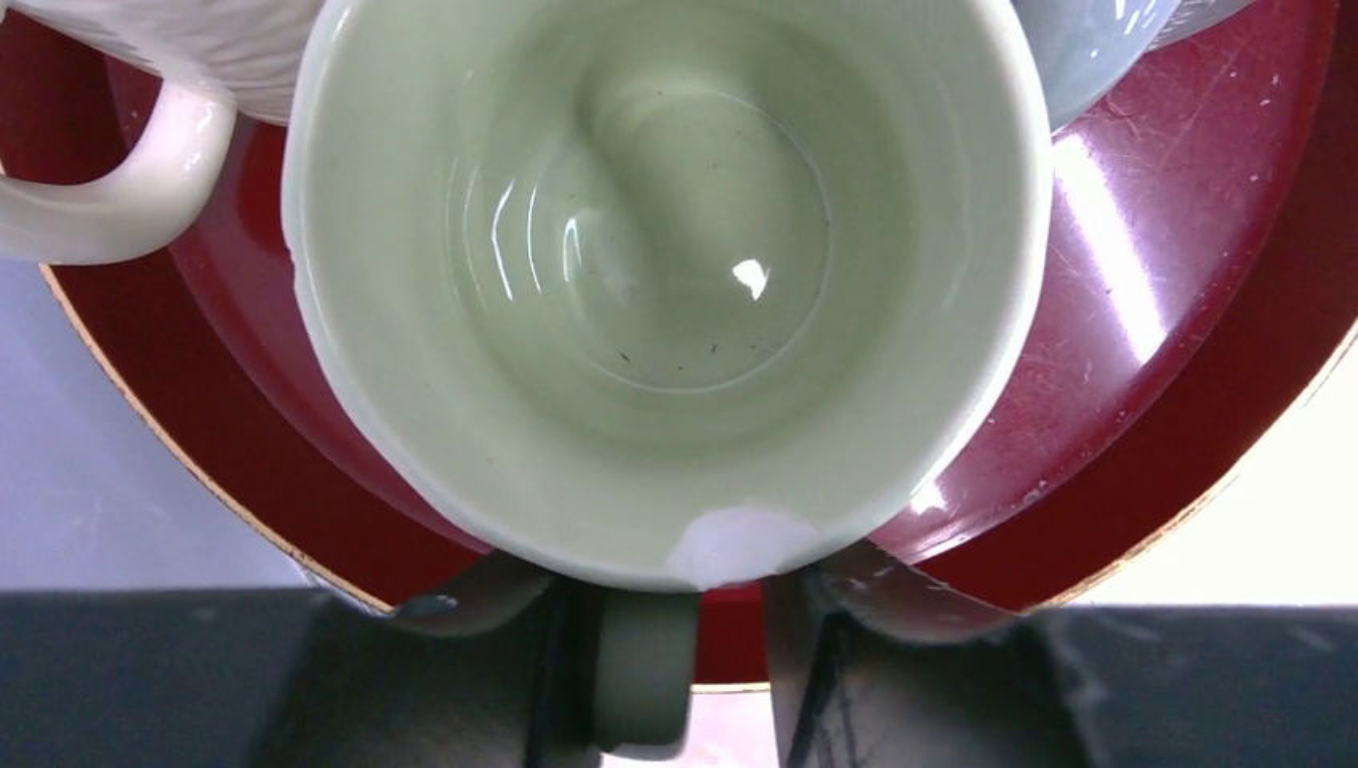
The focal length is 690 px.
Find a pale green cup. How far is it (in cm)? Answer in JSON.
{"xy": [666, 215], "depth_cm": 15.5}
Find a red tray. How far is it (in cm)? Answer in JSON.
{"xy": [1185, 152], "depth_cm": 15.8}
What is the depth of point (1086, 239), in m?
0.16
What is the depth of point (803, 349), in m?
0.14
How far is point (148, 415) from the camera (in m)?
0.15
